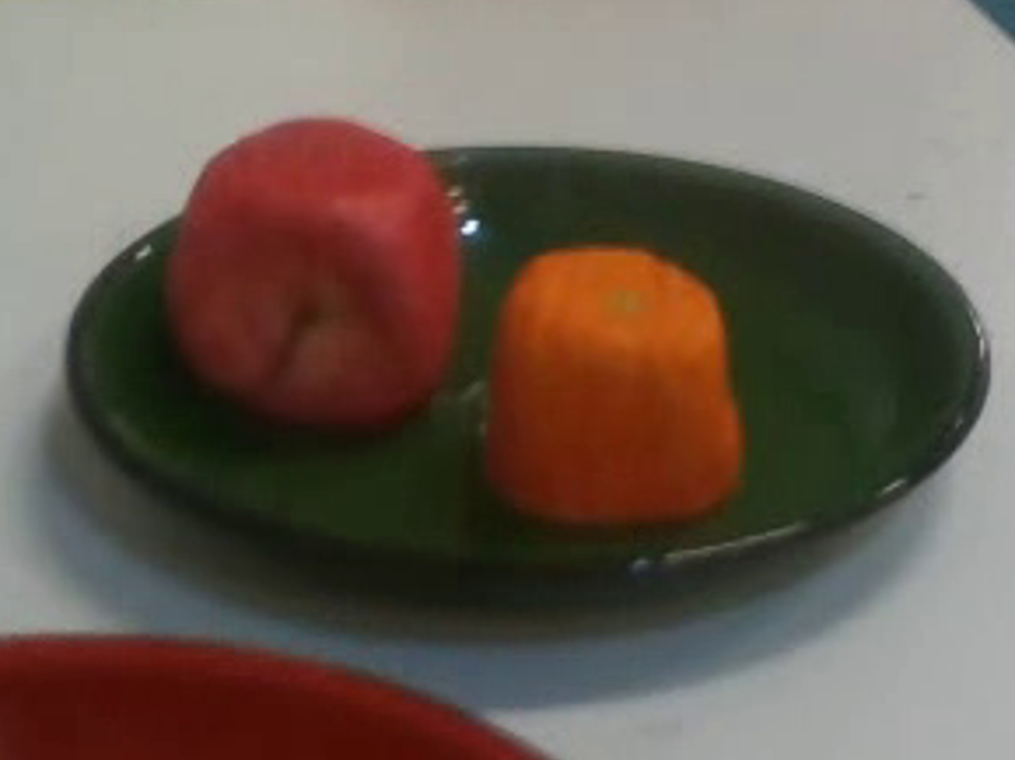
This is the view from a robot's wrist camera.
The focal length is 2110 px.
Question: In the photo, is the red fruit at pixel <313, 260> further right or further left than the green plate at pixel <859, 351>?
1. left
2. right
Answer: 1. left

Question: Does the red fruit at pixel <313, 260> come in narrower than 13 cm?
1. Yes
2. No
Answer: 1. Yes

